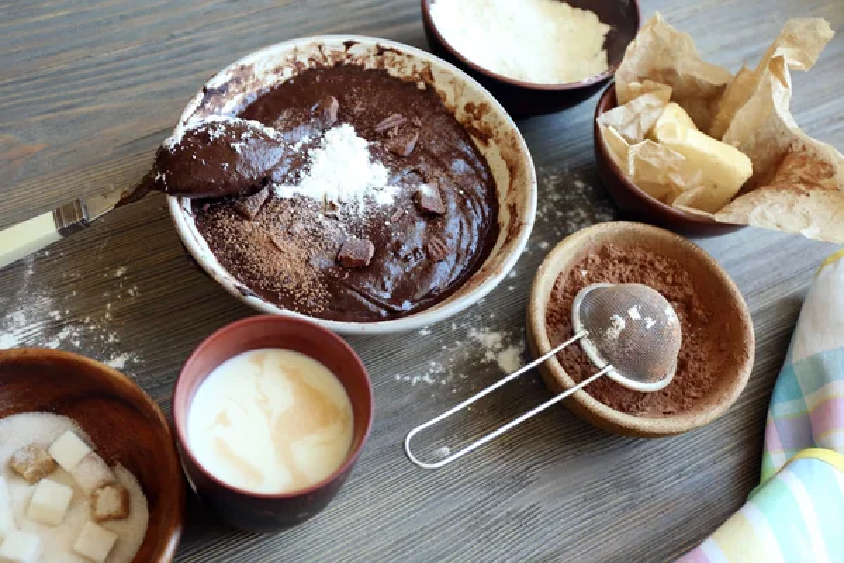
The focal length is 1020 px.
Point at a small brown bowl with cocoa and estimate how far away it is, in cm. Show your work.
Position in the image: (691, 301)
Opposite edges: (550, 254), (736, 397)
Apparent span = √((736 − 550)² + (397 − 254)²) = 235 px
Physical span ≈ 12.9 cm
Distance = focal length × physical span ÷ apparent span = 1020 × 12.9 ÷ 235 = 56.0 cm
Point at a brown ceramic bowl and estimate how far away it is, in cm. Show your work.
Position in the image: (702, 273)
Opposite edges: (547, 256), (736, 397)
Apparent span = √((736 − 547)² + (397 − 256)²) = 236 px
Physical span ≈ 12.7 cm
Distance = focal length × physical span ÷ apparent span = 1020 × 12.7 ÷ 236 = 54.9 cm
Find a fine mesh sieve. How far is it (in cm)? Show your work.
Position in the image: (606, 342)
Opposite edges: (407, 455), (674, 311)
Apparent span = √((674 − 407)² + (455 − 311)²) = 303 px
Physical span ≈ 15.9 cm
Distance = focal length × physical span ÷ apparent span = 1020 × 15.9 ÷ 303 = 53.5 cm
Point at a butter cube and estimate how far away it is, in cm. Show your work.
Position in the image: (708, 162)
Opposite edges: (667, 121), (736, 193)
Apparent span = √((736 − 667)² + (193 − 121)²) = 100 px
Physical span ≈ 5.8 cm
Distance = focal length × physical span ÷ apparent span = 1020 × 5.8 ÷ 100 = 59.2 cm
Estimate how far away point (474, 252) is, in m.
0.575
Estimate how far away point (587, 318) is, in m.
0.540
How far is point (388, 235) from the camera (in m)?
0.562
